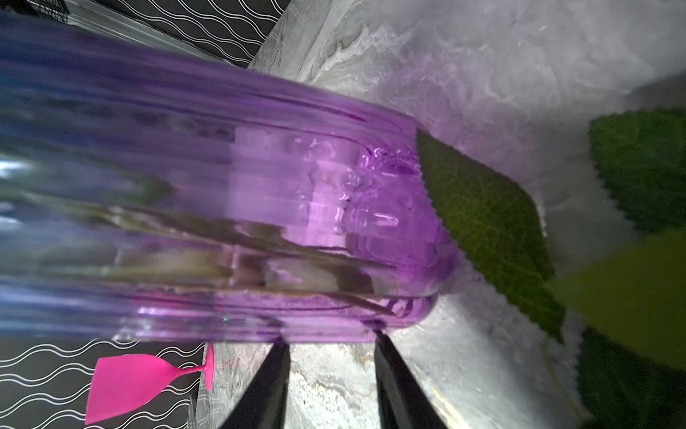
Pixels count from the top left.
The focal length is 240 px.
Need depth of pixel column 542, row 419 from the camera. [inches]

3.3

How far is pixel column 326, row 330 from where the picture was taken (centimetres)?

8.9

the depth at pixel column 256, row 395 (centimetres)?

6.5

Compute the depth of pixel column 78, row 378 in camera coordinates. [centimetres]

45.3

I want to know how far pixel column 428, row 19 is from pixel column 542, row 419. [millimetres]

172

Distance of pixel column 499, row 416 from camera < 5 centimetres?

No

